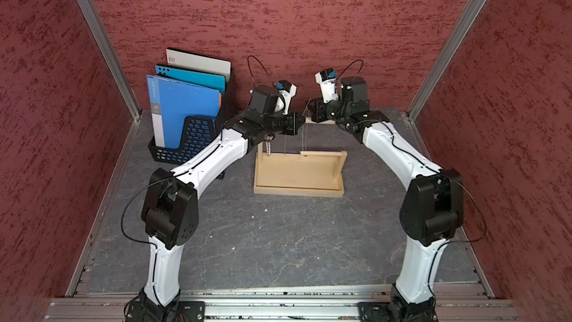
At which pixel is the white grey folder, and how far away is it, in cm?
(196, 63), 99.7 cm
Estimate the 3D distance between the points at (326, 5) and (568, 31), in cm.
57.3
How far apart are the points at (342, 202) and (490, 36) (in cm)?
66.9
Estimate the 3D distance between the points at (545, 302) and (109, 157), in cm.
133.4
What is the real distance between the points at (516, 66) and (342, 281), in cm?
74.8
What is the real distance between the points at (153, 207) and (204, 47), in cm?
66.8
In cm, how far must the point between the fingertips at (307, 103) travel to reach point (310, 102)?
2.1
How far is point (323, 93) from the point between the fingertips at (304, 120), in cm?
9.8
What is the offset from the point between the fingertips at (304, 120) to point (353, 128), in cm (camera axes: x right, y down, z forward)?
9.1, 3.0, -17.5
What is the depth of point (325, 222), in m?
0.928
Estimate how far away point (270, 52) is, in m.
1.040
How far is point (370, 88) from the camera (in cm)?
119.0
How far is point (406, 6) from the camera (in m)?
0.918
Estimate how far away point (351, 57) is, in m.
1.062
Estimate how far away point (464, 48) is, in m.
0.965
